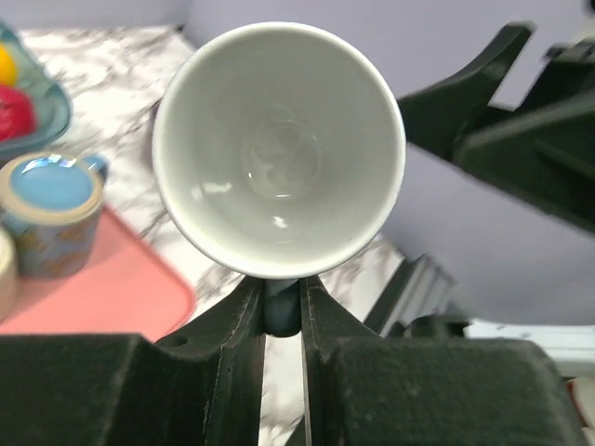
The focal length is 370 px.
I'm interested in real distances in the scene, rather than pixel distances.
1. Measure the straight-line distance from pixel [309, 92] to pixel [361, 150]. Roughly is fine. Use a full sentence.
Going straight from pixel [309, 92] to pixel [361, 150] covers 26 mm.
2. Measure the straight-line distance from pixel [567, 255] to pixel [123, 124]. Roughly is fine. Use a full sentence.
Going straight from pixel [567, 255] to pixel [123, 124] covers 778 mm.
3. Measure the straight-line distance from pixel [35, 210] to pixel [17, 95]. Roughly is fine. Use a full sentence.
Going straight from pixel [35, 210] to pixel [17, 95] covers 184 mm.
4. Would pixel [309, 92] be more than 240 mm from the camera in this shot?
nope
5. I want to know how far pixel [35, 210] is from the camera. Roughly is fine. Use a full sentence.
The z-distance from the camera to pixel [35, 210] is 310 mm.
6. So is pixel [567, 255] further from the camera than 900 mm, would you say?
nope
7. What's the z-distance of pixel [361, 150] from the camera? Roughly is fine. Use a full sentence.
Pixel [361, 150] appears at a camera distance of 120 mm.
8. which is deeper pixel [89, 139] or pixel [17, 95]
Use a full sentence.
Of pixel [89, 139] and pixel [17, 95], the camera is farther from pixel [89, 139].
